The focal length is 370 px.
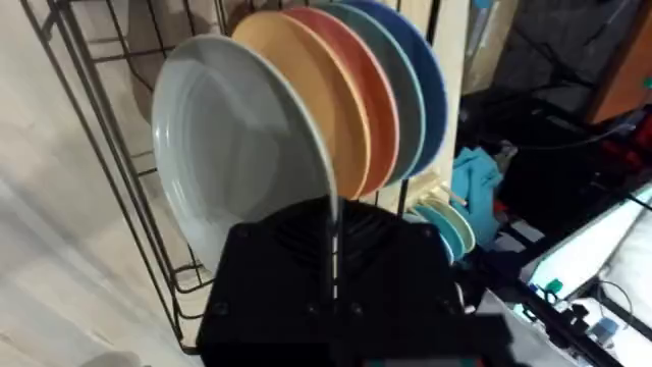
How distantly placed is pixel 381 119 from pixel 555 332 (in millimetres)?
1310

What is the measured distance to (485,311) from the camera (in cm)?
141.3

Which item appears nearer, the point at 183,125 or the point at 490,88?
the point at 183,125

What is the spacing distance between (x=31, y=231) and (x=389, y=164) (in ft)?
1.096

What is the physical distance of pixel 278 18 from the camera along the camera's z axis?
0.277 m

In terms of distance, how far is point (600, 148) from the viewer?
208.8cm

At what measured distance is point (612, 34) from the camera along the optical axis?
113.06 inches

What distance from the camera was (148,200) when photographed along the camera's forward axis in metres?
0.391

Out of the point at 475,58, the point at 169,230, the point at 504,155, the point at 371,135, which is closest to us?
the point at 371,135

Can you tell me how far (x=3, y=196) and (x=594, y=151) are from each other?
2439mm

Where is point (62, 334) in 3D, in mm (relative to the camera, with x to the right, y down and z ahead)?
(-307, 180, 426)

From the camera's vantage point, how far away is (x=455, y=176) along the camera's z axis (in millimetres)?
2046

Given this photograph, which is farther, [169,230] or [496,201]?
[496,201]

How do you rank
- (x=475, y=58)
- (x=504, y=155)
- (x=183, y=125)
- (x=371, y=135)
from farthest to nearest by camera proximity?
(x=504, y=155)
(x=475, y=58)
(x=371, y=135)
(x=183, y=125)

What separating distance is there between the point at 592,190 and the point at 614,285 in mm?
978

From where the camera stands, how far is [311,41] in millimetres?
275

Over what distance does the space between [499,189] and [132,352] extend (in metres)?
2.507

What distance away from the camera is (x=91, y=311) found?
1.409ft

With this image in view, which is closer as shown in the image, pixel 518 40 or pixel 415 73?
pixel 415 73

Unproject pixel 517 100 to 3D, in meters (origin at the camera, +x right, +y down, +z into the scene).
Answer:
(1.209, -0.503, 2.415)

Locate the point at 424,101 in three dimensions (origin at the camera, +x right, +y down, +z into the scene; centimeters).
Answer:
(7.7, -6.2, 30.4)

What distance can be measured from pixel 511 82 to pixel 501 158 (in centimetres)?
51.0

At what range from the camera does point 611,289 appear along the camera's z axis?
250.4 cm
